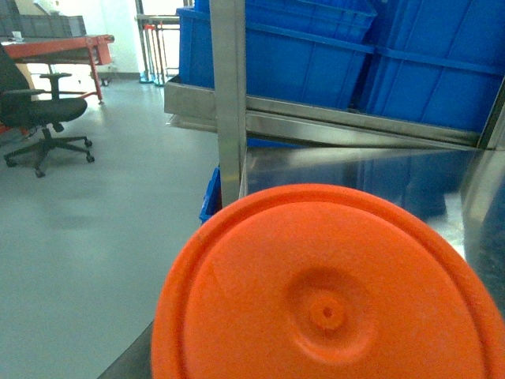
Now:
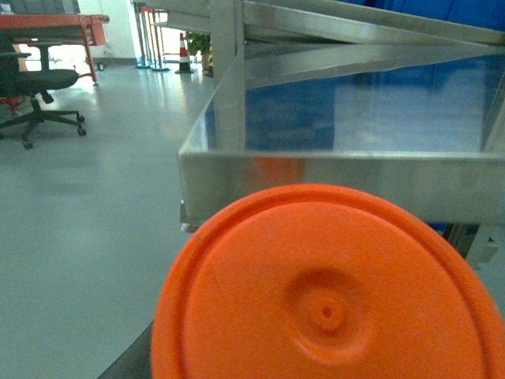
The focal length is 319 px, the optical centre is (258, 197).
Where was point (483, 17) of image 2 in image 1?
[451, 119]
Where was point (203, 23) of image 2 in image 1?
[210, 123]
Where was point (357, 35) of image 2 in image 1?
[343, 139]
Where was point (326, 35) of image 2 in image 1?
[316, 139]
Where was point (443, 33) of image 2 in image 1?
[416, 134]
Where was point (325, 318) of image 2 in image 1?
on the gripper
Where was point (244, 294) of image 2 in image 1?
moved
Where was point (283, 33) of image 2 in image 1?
[279, 135]
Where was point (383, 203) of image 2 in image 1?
on the gripper
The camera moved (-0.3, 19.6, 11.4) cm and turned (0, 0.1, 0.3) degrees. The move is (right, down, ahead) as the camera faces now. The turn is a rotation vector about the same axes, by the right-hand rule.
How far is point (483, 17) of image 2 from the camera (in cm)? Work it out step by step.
Same point in image 1: (451, 119)
Lens distortion: small
Corrected for the turn = (451, 119) rotated by (0, -0.1, -0.3) degrees = (450, 118)
Parallax in y = 118 - 17 = 101 px
Pixels from centre = 118 - 197 = -79 px
Depth = (focal length · move down - pixels from centre · move ahead) / parallax = (319 · 19.6 - (-79) · 11.4) / 101 = (6252.4 - (-900.6)) / 101 = 7153 / 101 = 70.8 cm
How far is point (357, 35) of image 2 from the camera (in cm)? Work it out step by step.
Same point in image 1: (343, 139)
Lens distortion: small
Corrected for the turn = (343, 139) rotated by (0, -0.1, -0.3) degrees = (342, 139)
Parallax in y = 139 - 35 = 104 px
Pixels from centre = 139 - 197 = -58 px
Depth = (focal length · move down - pixels from centre · move ahead) / parallax = (319 · 19.6 - (-58) · 11.4) / 104 = (6252.4 - (-661.2)) / 104 = 6913.6 / 104 = 66.5 cm
